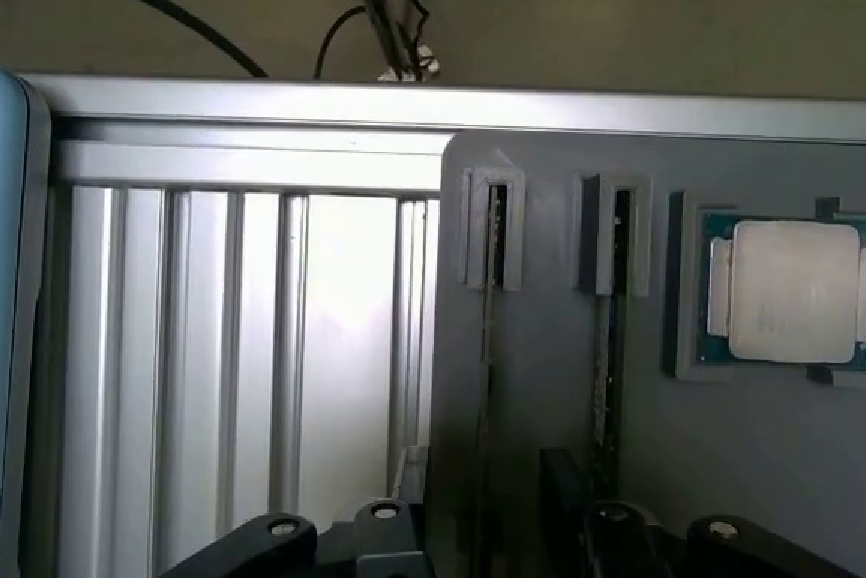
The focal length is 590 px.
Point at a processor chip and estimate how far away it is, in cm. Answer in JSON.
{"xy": [793, 292], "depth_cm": 17.4}
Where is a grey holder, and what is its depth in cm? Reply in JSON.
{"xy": [800, 475], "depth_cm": 18.7}
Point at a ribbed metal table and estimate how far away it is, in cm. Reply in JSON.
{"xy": [231, 370], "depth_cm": 20.2}
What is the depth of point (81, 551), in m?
0.199
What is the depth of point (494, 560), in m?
0.186
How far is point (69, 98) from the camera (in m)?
0.199
